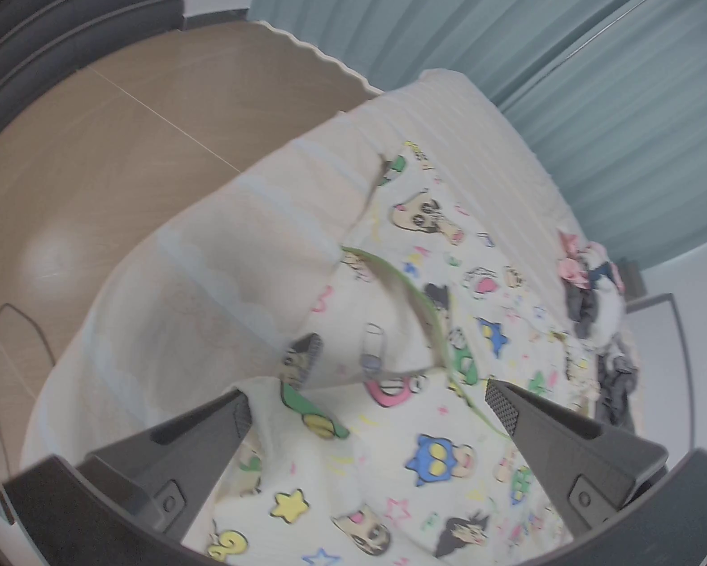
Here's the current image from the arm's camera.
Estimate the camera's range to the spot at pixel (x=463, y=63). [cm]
Roughly 79.5 cm from the viewpoint.
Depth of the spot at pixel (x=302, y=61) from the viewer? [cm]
Close to 95.2 cm.
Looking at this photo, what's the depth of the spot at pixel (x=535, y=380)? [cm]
About 22.7 cm.
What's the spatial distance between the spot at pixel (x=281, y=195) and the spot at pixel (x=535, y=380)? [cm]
Estimated: 34.6 cm.
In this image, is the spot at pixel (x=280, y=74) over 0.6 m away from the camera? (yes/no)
yes
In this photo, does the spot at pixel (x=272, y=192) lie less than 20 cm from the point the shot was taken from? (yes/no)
yes
